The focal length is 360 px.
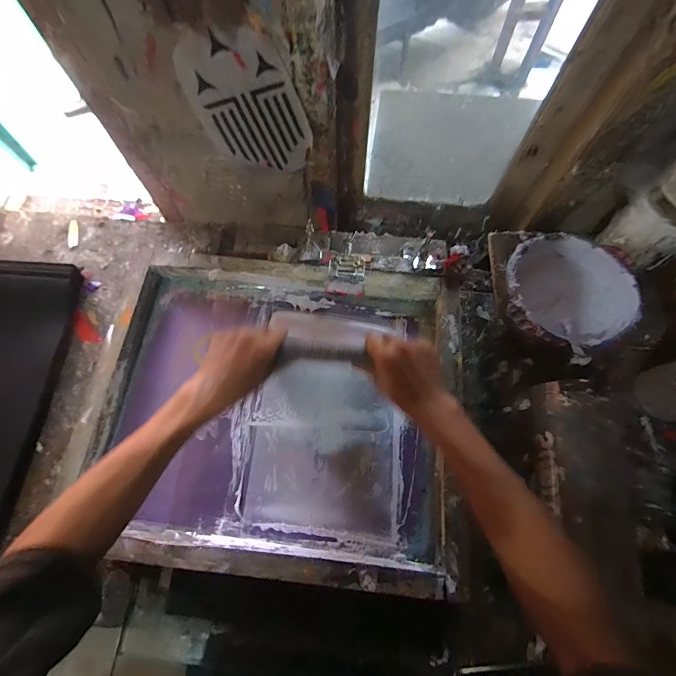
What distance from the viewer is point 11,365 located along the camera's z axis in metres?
0.754

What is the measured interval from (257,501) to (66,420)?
333 millimetres

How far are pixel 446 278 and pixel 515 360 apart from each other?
17.5cm

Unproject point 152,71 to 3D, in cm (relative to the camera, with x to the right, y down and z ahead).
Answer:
(-26.3, -37.9, 50.6)

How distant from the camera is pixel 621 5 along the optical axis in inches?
17.77

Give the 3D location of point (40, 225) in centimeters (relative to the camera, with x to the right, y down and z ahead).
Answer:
(-57.9, -21.9, 69.3)

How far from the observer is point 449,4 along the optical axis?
1.775 metres

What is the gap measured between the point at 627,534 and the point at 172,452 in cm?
56.2

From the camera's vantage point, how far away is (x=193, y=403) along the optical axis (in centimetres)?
40.7

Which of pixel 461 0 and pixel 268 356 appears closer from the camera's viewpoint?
pixel 268 356

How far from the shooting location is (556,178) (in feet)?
2.085

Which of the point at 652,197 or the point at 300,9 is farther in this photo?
the point at 652,197

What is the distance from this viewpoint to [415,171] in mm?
910

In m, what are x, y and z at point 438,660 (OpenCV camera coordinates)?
(0.127, 0.407, 0.449)

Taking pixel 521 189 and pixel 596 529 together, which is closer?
pixel 596 529

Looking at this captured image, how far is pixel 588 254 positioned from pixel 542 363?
0.189 meters

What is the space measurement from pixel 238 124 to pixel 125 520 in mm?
561

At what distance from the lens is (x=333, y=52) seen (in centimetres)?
47.0

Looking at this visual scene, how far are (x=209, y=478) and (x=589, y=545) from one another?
0.519m

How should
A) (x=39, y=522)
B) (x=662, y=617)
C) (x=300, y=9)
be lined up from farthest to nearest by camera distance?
(x=662, y=617) → (x=300, y=9) → (x=39, y=522)

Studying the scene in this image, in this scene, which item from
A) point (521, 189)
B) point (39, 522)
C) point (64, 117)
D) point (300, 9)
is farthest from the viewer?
point (64, 117)

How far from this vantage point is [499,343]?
593mm

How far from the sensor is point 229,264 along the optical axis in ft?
2.001
